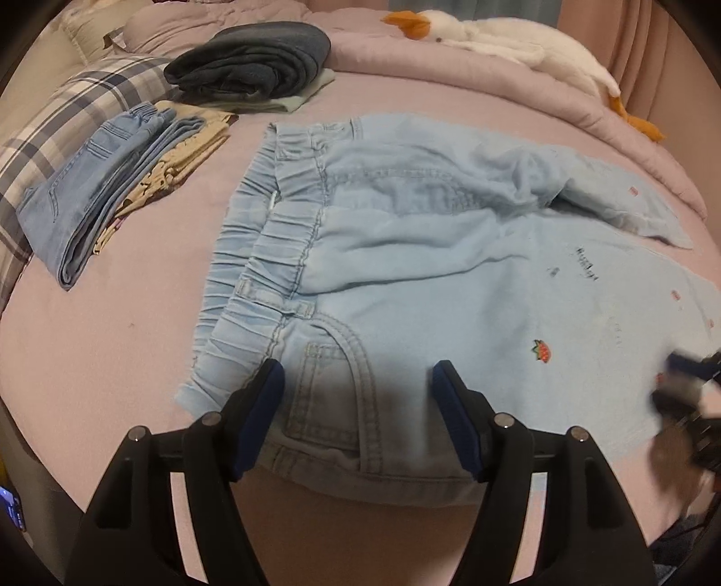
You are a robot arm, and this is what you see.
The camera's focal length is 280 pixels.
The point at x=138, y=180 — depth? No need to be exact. 7 inches
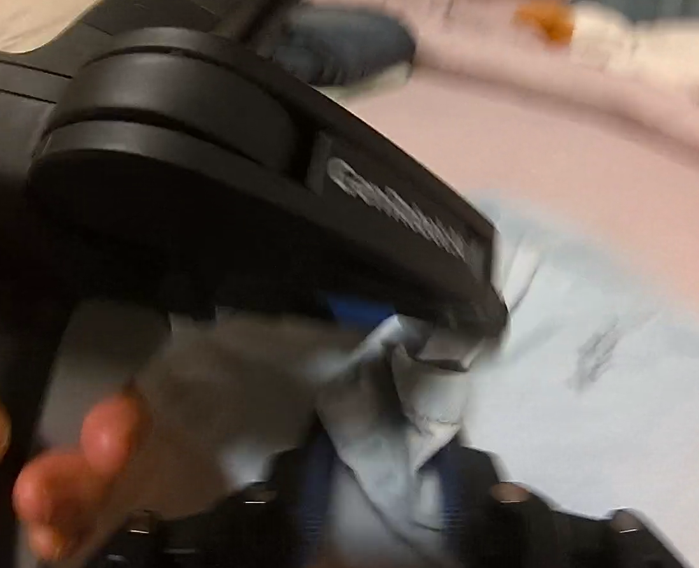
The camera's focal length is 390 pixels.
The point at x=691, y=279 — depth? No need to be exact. 8 inches
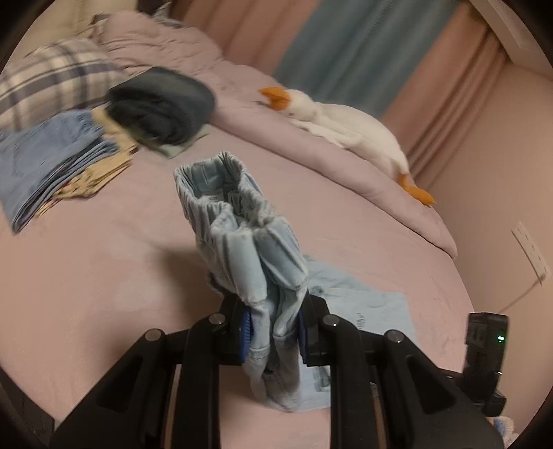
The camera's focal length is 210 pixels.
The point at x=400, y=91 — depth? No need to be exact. 41 inches
